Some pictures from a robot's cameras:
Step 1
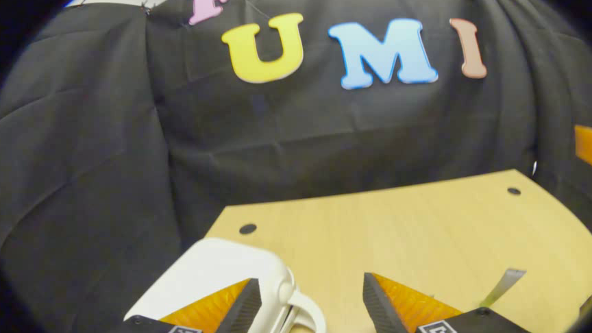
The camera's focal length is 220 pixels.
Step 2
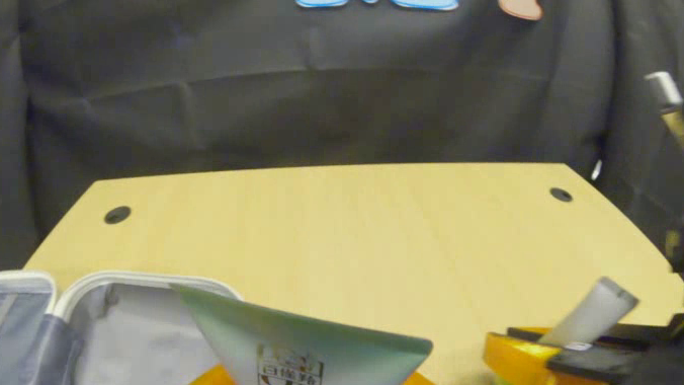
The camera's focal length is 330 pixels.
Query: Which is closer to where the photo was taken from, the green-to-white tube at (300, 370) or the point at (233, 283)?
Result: green-to-white tube at (300, 370)
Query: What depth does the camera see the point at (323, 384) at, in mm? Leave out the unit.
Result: 68
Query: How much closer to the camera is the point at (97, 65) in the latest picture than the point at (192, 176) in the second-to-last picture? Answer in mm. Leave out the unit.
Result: 471
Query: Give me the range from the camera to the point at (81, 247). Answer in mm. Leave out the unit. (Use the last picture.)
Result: 430
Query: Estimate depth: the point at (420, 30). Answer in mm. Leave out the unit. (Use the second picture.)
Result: 730
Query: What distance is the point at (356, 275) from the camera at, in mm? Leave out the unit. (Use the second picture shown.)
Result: 419
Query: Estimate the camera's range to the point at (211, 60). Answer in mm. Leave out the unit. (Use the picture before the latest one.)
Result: 974
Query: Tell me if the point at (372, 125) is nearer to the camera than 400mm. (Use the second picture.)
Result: Nope
